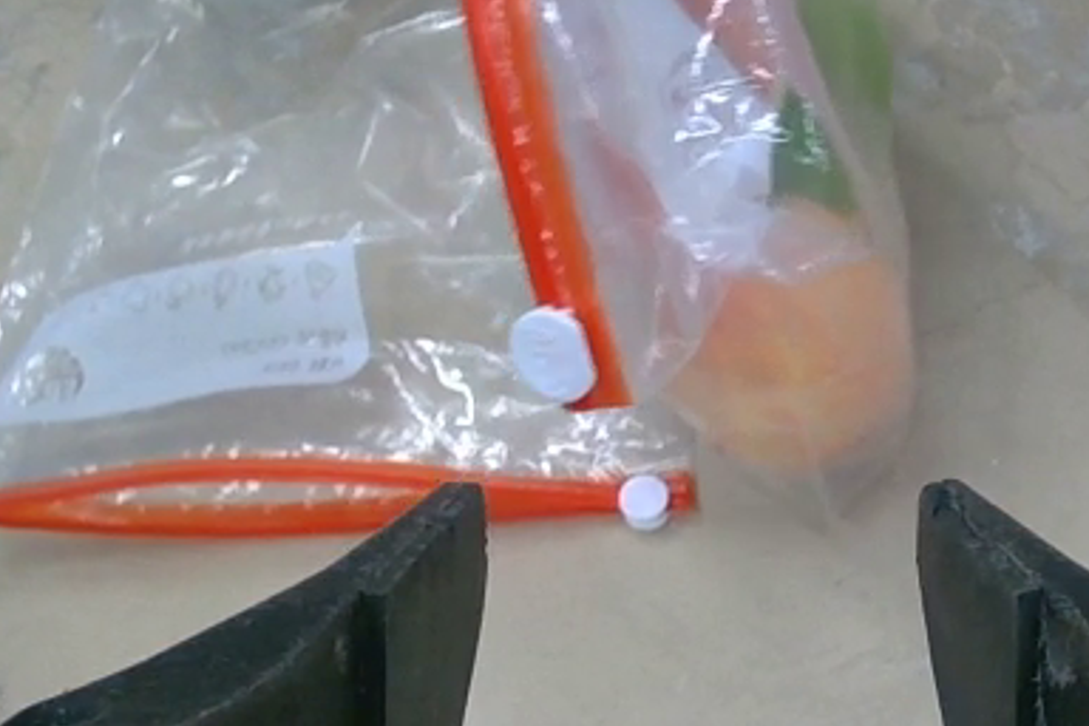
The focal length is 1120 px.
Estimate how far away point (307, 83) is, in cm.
45.5
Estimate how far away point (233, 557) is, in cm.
38.6
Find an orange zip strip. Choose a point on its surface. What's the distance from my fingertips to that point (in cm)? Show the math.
Where the fingertips would meet: pixel (699, 502), depth ≈ 15.0 cm
Orange zip strip: pixel (75, 503), depth ≈ 37.9 cm
Forward = object depth − fingertip depth = 37.9 − 15.0 = 22.9 cm
Right of the fingertips ≈ -21.6 cm
Down from the fingertips ≈ 2.5 cm
Straight-line distance = √(forward² + right² + down²) = √(22.9² + (-21.6)² + 2.5²) = 31.6 cm
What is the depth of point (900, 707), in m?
0.33
